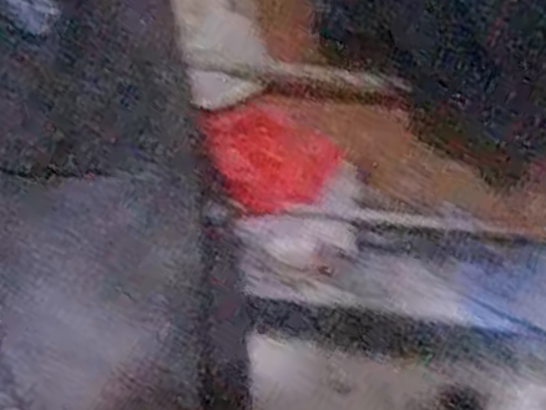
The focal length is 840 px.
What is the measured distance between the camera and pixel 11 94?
25.90 inches

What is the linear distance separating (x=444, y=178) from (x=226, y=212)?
20.9 centimetres

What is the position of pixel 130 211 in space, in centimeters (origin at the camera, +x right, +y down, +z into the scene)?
(-12.3, 0.5, 73.4)

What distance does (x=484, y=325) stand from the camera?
2.460 ft

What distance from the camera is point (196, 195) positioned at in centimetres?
75.1

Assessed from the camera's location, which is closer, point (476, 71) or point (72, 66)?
point (72, 66)

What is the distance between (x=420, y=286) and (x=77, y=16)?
378mm

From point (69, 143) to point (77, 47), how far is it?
0.079m

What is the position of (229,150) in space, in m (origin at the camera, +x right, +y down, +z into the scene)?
(-0.038, -0.048, 0.747)

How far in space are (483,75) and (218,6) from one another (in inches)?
10.03

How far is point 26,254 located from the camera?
707mm

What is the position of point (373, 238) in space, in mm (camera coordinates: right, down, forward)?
(95, 32, 790)

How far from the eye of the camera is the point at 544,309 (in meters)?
0.758

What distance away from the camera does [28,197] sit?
0.691m

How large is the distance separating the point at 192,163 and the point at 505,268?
0.308 meters

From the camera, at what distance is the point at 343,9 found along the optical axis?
726mm

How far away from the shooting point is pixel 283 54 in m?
0.727

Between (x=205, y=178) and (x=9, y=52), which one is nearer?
(x=9, y=52)

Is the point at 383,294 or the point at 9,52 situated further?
the point at 383,294

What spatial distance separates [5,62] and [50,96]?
0.150 feet

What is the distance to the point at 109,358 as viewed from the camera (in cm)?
75.5
